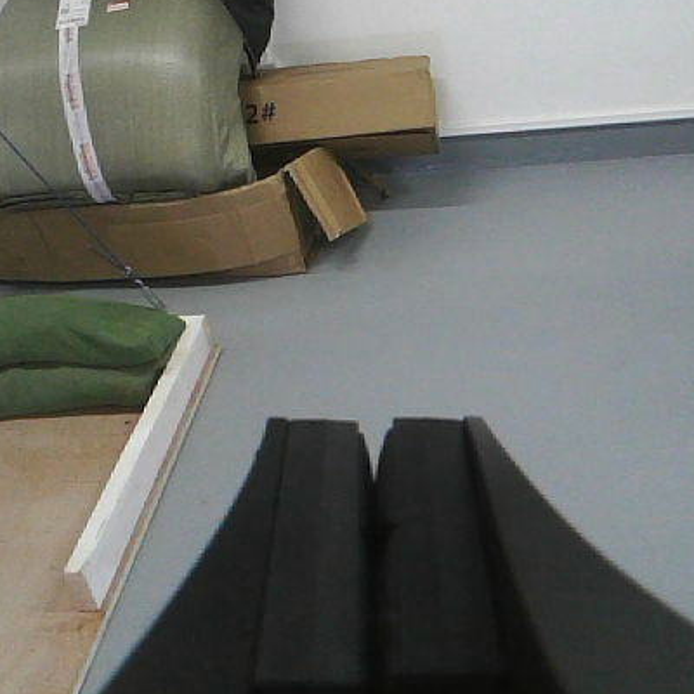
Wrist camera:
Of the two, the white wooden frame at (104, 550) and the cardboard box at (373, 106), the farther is the cardboard box.
